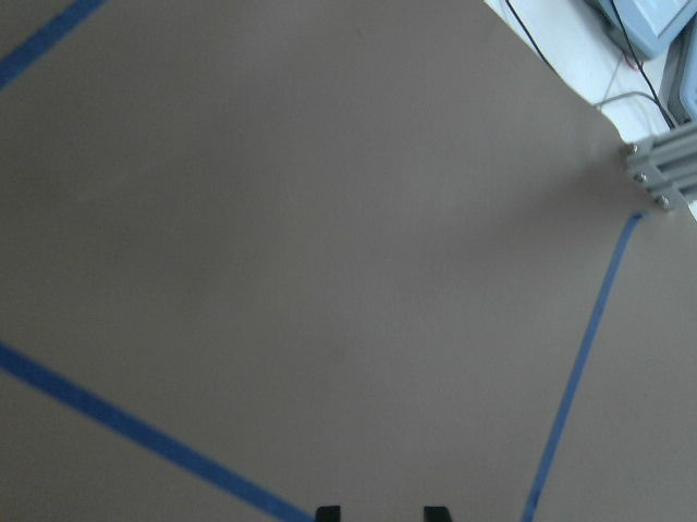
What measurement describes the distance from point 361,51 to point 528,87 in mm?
155

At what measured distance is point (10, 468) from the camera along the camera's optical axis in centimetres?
21.4

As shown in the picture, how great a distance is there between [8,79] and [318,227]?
0.560 ft

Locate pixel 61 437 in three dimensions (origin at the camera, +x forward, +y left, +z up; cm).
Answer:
(22.4, 12.8, -7.7)

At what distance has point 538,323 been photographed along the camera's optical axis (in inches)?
14.46

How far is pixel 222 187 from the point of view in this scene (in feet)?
0.916

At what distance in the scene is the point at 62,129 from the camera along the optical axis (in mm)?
248

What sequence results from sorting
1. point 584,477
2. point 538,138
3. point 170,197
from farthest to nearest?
point 538,138 > point 584,477 > point 170,197

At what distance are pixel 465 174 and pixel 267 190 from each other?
0.150 metres

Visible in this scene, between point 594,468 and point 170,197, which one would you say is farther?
point 594,468

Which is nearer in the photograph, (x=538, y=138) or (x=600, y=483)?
(x=600, y=483)

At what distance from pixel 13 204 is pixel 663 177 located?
467 millimetres

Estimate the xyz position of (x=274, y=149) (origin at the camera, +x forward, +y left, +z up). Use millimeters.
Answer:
(298, 44, 67)

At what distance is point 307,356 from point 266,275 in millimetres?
51

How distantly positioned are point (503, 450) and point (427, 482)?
63 mm

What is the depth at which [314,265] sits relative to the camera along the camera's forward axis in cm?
29.6

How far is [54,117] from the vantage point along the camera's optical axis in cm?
24.7

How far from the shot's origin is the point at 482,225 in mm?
361

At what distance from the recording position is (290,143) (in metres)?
0.303

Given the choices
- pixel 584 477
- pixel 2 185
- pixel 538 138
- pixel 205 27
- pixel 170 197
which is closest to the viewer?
pixel 2 185

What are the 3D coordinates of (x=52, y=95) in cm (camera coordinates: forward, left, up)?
(24.9, 14.6, 8.3)

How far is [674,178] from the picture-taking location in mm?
425

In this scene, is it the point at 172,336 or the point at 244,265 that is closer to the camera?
the point at 172,336
